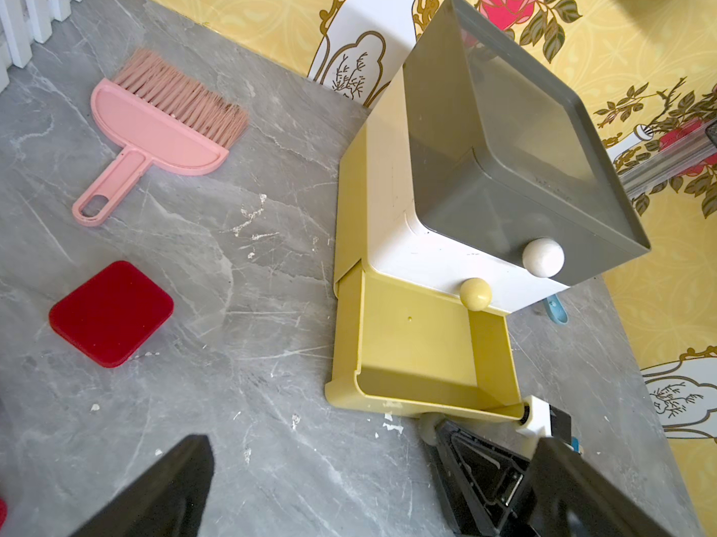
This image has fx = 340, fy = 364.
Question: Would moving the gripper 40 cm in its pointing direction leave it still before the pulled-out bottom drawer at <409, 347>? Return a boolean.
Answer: false

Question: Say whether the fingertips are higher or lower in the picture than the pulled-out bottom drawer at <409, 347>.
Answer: lower

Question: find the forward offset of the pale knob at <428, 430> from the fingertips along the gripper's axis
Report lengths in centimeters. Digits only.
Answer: 15.6

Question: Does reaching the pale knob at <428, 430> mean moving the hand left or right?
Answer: right

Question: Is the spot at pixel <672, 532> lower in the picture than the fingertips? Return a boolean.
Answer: true

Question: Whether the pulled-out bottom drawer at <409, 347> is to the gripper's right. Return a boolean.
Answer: true

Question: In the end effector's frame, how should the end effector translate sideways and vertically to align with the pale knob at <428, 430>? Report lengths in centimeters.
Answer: right: 5.8 and down: 18.8

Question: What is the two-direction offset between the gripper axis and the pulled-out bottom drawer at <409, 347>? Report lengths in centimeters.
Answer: right: 4.8 and down: 16.3

